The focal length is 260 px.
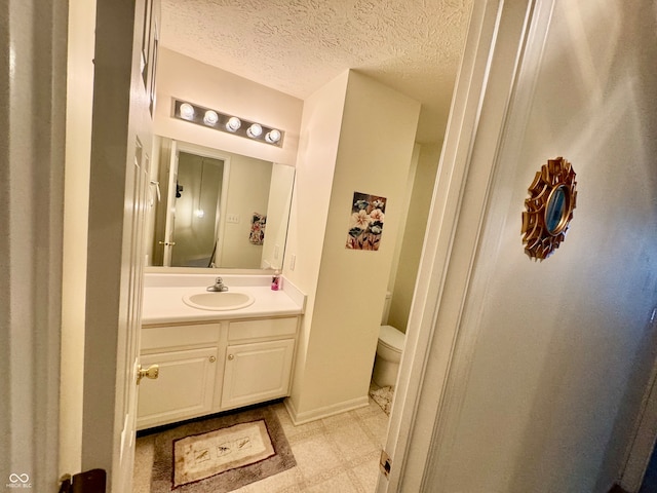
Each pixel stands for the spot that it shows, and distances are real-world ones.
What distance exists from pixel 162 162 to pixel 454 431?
84.4 inches

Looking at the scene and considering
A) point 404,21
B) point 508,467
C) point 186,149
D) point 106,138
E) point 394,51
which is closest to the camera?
point 106,138

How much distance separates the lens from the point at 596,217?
0.86 meters

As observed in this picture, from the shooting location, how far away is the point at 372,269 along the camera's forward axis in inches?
76.6

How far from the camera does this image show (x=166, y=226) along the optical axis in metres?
1.88

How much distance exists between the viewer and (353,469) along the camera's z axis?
156cm

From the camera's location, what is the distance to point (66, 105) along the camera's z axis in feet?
0.88

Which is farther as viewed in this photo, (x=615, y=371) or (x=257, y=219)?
(x=257, y=219)

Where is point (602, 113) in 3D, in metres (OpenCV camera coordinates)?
(0.83, -0.40, 0.78)

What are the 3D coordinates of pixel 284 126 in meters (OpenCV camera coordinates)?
(-0.35, -0.97, 2.09)

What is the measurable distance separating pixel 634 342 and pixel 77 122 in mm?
2154

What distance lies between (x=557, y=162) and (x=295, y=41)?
1378 millimetres

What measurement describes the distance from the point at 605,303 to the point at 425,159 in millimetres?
2131

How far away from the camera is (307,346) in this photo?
70.7 inches

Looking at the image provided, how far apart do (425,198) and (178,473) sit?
288 cm

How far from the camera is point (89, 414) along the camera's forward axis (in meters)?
0.39

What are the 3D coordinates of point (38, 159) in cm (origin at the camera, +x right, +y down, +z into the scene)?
(-27, -8, 24)

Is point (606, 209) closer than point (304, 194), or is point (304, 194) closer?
point (606, 209)

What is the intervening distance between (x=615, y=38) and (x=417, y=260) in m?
2.21

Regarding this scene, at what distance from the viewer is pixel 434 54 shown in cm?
136

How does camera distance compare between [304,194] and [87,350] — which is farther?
[304,194]

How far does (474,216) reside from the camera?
0.58 meters

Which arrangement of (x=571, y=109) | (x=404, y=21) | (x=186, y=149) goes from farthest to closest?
(x=186, y=149), (x=404, y=21), (x=571, y=109)
